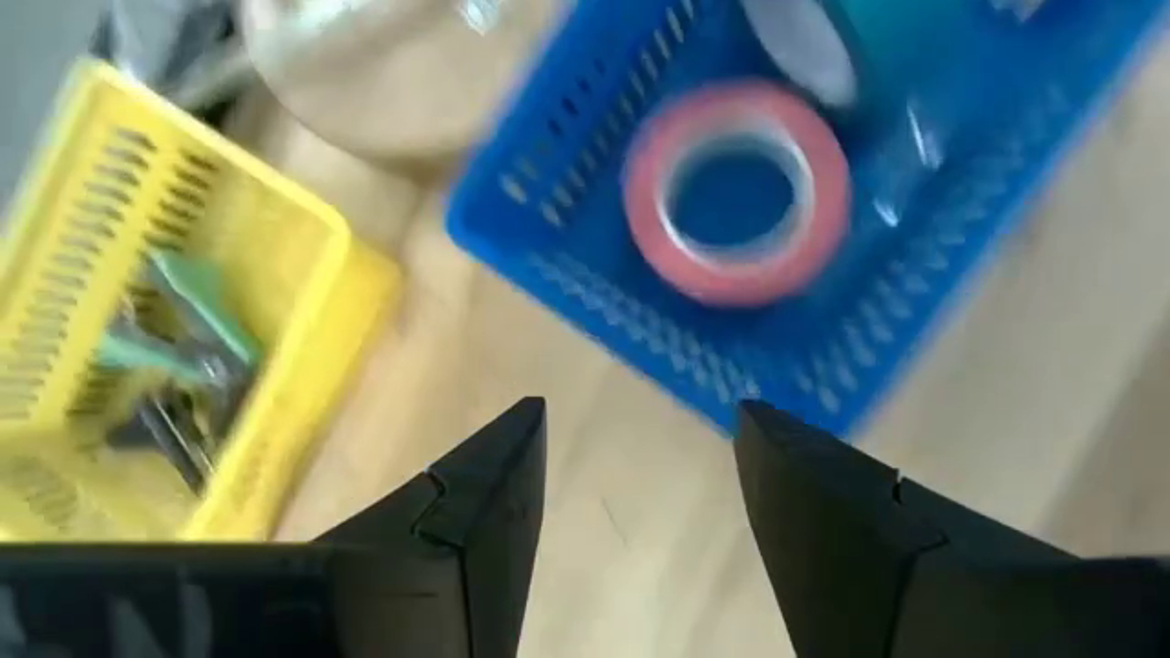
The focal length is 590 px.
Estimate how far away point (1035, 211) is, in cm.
17.0
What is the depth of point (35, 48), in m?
0.245
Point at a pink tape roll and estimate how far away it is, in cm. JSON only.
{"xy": [735, 191], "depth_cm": 17.2}
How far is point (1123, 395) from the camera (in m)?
0.164
